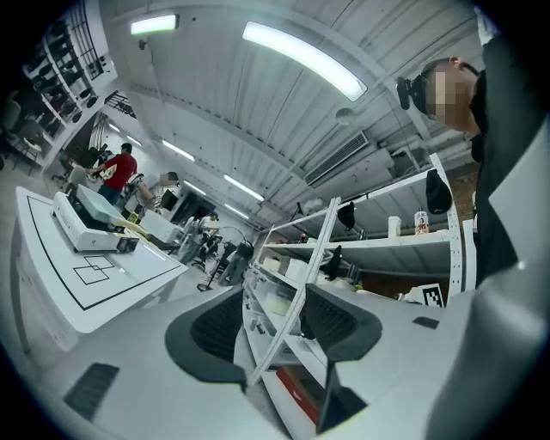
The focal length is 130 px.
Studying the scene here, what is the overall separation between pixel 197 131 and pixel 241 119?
58.30 inches

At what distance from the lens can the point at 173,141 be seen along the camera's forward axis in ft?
10.600

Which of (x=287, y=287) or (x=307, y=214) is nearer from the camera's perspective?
(x=287, y=287)

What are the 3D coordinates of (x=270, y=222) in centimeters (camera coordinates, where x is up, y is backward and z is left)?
(-15.2, -515.1, 19.5)

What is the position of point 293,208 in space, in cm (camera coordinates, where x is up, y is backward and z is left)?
(31.5, -403.2, -57.7)

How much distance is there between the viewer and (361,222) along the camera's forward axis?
1285mm

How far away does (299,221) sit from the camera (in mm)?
1949

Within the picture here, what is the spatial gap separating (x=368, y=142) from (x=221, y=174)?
13.238 feet

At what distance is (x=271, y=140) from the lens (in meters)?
2.115

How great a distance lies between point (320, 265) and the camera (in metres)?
1.097

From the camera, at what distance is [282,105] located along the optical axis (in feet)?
4.766

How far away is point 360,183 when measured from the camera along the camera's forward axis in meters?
1.667

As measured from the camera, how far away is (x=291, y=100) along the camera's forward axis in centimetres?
134.9

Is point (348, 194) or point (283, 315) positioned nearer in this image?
point (283, 315)

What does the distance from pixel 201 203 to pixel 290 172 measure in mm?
4002

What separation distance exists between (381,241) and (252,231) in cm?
490.6

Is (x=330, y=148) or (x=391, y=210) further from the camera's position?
(x=330, y=148)
